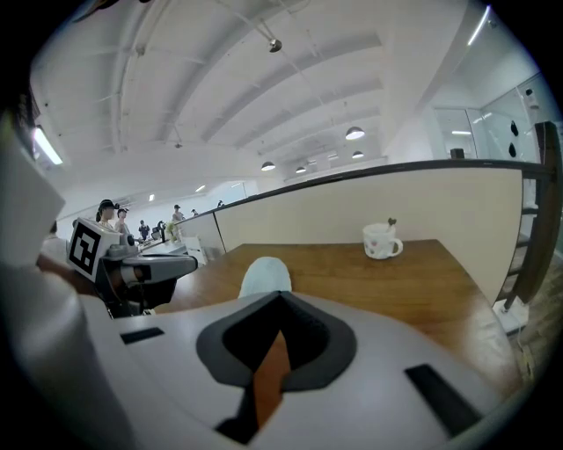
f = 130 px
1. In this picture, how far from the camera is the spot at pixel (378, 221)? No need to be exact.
The distance between the lens and the spot at pixel (378, 221) is 0.4 m.
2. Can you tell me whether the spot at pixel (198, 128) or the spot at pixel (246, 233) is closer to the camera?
Between the spot at pixel (198, 128) and the spot at pixel (246, 233), the one that comes first in depth is the spot at pixel (246, 233).
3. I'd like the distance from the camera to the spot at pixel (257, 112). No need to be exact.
The spot at pixel (257, 112) appears at a camera distance of 3.0 m.
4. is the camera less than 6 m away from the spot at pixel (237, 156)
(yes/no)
yes
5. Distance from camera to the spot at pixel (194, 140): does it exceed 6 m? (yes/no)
no
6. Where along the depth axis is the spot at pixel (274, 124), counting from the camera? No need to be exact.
In camera coordinates, the spot at pixel (274, 124) has a depth of 3.6 m.
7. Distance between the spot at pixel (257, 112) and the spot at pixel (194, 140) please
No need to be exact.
A straight line from the spot at pixel (257, 112) to the spot at pixel (194, 140) would be 2.0 m long.
